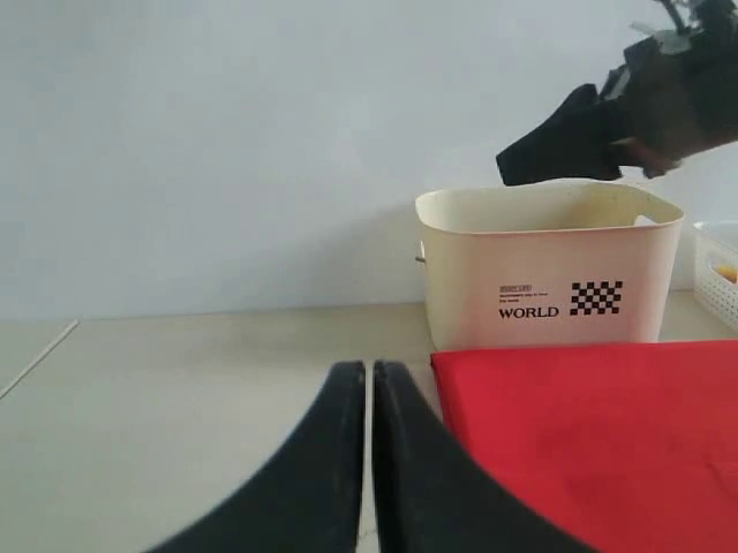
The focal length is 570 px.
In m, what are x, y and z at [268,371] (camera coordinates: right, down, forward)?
(-0.101, 0.123, 0.585)

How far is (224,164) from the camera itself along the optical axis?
64.7cm

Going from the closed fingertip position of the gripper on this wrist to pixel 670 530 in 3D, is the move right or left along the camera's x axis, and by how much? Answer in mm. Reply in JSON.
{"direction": "right", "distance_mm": 184}

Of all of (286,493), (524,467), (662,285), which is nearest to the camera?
(286,493)

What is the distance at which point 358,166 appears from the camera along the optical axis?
0.653 metres

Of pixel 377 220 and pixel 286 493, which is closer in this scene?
pixel 286 493

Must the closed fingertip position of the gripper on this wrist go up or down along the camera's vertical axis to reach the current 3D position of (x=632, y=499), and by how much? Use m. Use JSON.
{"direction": "down", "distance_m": 0.131}

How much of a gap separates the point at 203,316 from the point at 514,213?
1.334 feet

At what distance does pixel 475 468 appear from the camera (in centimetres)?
7.8

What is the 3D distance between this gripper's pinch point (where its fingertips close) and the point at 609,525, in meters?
0.313

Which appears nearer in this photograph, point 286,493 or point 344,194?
point 286,493

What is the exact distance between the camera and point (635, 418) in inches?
17.78

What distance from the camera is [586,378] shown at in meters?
0.504

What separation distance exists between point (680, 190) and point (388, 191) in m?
0.347

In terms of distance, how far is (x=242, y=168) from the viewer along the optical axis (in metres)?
0.649

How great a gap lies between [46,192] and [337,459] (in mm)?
684

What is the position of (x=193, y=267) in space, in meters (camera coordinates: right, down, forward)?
(-0.212, 0.020, 0.694)

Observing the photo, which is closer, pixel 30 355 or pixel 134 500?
pixel 134 500

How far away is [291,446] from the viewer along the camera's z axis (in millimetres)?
82

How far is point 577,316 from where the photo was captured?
1.803 feet

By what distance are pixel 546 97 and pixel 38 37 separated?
53.9 centimetres

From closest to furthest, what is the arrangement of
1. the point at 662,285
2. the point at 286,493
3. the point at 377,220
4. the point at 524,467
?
the point at 286,493 → the point at 524,467 → the point at 662,285 → the point at 377,220

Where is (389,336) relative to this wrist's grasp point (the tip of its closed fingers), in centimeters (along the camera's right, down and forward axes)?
(2.4, 6.4, 52.0)

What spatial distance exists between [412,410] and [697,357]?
1.728 ft

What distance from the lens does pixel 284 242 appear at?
2.248ft

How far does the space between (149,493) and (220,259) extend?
0.312m

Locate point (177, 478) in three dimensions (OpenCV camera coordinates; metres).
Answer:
(-0.148, 0.177, 0.447)
